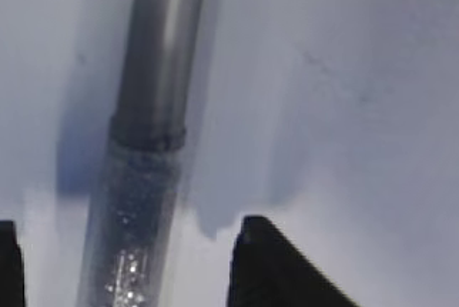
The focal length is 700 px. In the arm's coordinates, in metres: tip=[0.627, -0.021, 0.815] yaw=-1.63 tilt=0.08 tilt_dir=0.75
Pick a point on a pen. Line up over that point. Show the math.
Pen: pixel (134, 249)
Where the gripper would land: (123, 217)
Error right in the image ~ 0.002 m
Error up in the image ~ -0.007 m
Image right, in the arm's axes = (cos(yaw), sin(yaw)) = (cos(-1.63), sin(-1.63)) = (-0.059, -0.998)
Image up, in the arm's axes = (-sin(yaw), cos(yaw)) = (0.998, -0.059)
Move = error right * image right + error up * image up = 0.002 * (-0.059, -0.998) + (-0.007) * (0.998, -0.059) = (-0.007, -0.002) m
Goal = tip + move = (0.627, -0.021) + (-0.007, -0.002) = (0.620, -0.023) m
Distance to move = sqrt((-0.007)**2 + (-0.002)**2) = 0.007 m
Already lined up (within 0.02 m)? 0.007 < 0.02, so yes
